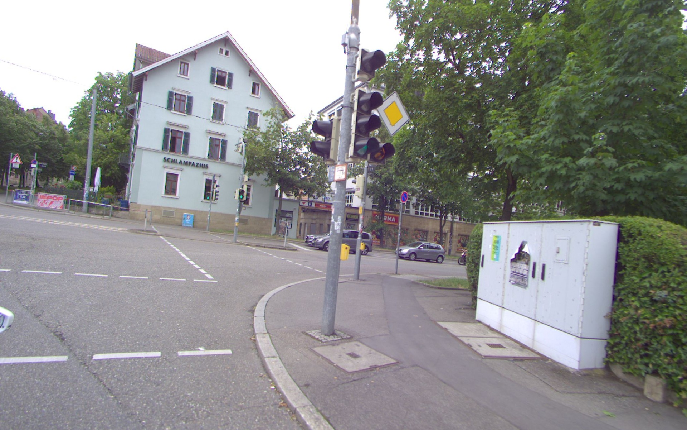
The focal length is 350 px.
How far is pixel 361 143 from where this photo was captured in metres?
4.29

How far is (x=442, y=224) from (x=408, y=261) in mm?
20415

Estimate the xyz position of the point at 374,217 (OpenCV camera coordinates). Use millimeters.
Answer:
(2911, -665, 34548)

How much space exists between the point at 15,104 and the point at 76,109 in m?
8.49

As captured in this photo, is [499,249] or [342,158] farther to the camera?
[499,249]

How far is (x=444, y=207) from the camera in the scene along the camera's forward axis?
37761 mm

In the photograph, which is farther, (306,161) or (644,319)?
(306,161)

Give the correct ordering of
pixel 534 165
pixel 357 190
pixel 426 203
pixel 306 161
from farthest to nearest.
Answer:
1. pixel 426 203
2. pixel 306 161
3. pixel 357 190
4. pixel 534 165

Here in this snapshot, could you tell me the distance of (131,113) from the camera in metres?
38.9

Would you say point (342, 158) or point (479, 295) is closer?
point (342, 158)

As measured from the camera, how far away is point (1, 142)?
41.8 meters

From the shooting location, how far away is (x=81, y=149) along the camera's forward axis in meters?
43.3

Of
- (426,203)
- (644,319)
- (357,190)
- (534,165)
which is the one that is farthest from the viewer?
(426,203)

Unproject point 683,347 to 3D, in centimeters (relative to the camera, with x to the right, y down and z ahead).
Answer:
(330, 115, 344)

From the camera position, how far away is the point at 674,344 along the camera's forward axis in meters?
3.39

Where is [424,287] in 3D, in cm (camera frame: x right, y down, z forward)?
(222, 169, 985)

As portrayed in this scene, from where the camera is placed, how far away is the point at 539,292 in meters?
4.81

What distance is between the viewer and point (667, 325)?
3.37 metres

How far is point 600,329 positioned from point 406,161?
1227 centimetres

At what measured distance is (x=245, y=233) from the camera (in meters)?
29.0

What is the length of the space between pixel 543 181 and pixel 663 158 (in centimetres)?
169

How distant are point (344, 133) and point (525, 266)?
3191 millimetres

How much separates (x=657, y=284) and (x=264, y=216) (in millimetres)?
31662
